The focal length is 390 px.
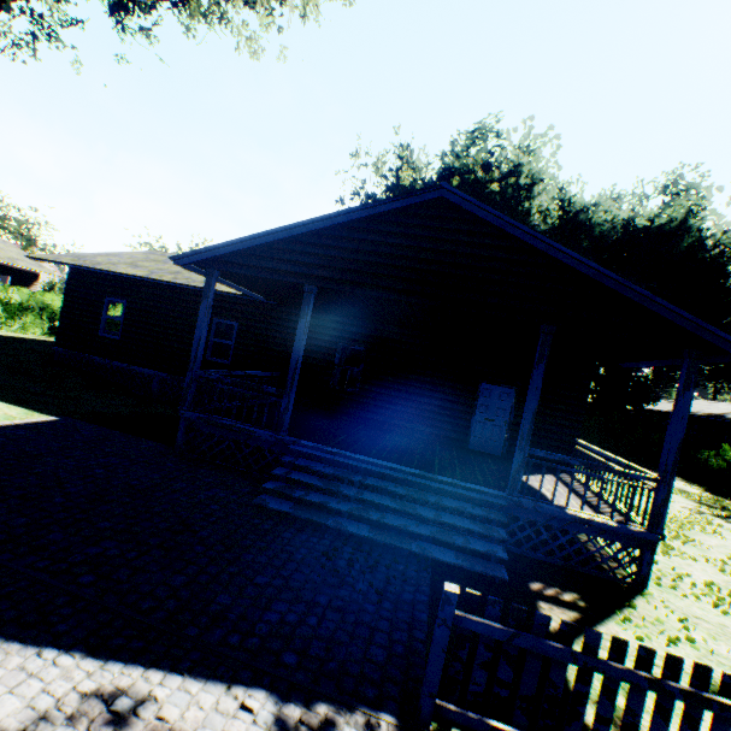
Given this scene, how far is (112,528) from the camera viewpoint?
5.45 m

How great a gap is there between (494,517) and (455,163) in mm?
44777

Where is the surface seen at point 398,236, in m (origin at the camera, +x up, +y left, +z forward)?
(2.73, -0.69, 8.17)

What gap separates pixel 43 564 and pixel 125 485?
254cm

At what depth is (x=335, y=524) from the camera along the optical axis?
6.73 metres

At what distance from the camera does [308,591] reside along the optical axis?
4.96m

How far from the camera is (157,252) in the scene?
2044cm

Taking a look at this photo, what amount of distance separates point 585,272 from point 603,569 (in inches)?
228

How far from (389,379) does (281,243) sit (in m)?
6.14

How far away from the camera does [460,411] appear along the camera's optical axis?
12661 millimetres

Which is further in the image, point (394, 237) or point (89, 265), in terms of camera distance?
point (89, 265)

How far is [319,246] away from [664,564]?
10.4m

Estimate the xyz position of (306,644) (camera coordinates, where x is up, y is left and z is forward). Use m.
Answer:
(-2.96, 0.62, 4.06)

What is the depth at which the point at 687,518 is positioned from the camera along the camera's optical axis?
13512mm

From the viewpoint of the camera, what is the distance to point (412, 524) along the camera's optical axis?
6933 mm

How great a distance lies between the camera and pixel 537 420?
40.0 ft

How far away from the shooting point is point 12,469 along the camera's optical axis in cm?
660

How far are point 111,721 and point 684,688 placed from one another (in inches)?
172

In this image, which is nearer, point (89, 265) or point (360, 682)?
point (360, 682)

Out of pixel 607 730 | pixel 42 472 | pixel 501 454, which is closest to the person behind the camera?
pixel 607 730

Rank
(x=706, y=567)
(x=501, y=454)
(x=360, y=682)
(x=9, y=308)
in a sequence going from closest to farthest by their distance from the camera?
(x=360, y=682)
(x=706, y=567)
(x=501, y=454)
(x=9, y=308)

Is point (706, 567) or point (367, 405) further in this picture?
point (367, 405)

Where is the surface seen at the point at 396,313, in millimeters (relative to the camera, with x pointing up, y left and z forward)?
(1373, -829, 10189)
